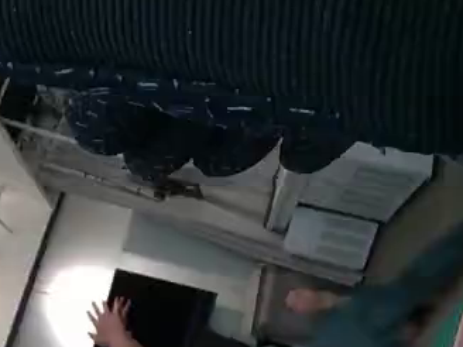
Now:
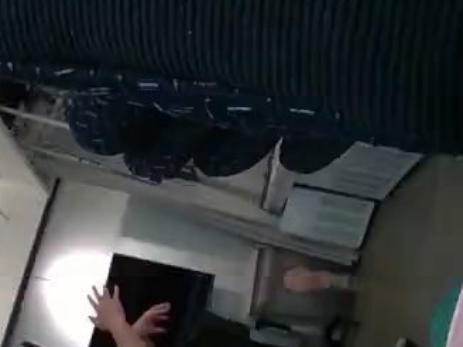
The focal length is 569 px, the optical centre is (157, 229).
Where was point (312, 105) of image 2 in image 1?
on the gripper
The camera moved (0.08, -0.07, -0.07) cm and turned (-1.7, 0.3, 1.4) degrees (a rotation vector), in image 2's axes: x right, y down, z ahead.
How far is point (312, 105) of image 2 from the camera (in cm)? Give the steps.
In image 1: it moves with the camera, so can't triangulate
Estimated depth ≈ 7.6 cm
